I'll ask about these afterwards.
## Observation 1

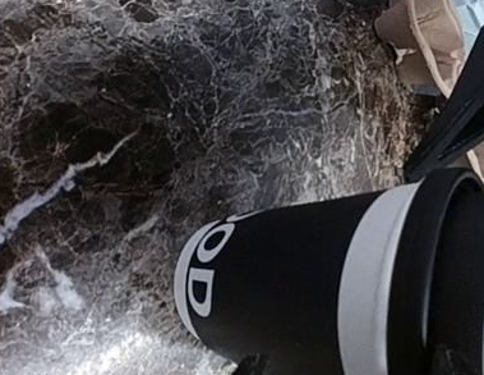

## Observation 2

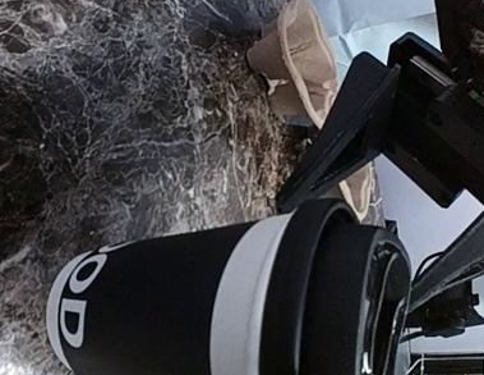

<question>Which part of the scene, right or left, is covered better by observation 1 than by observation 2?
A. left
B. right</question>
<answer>A</answer>
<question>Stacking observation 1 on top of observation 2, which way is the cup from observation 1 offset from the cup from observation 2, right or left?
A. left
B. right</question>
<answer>B</answer>
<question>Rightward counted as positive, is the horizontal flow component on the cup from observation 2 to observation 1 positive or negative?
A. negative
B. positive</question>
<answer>B</answer>
